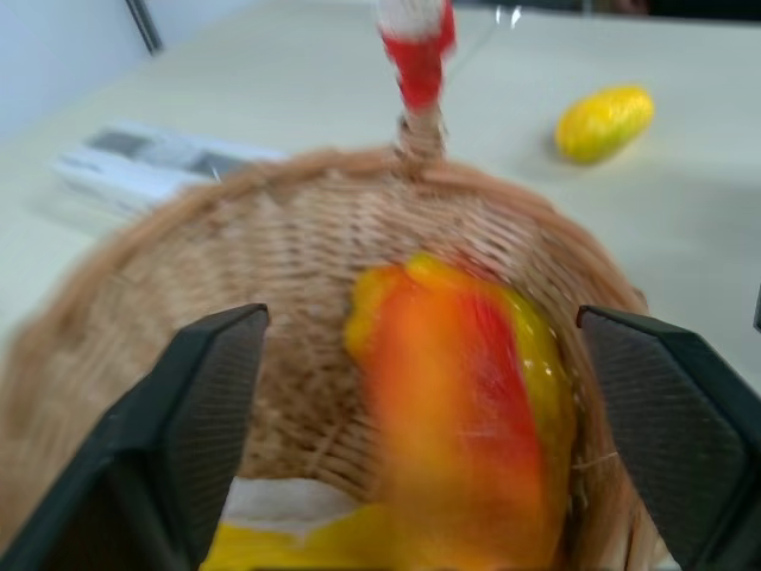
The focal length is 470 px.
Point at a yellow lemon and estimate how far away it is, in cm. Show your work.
Position in the image: (601, 124)
Opposite edges: (557, 147), (651, 100)
Size in pixels = √((651 − 557)² + (147 − 100)²) = 105 px
Real size ≈ 7.5 cm
Distance = focal length × real size ÷ size in pixels = 470 × 7.5 ÷ 105 = 33.6 cm
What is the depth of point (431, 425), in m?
0.151
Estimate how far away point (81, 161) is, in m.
0.378
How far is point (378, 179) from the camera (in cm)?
20.2
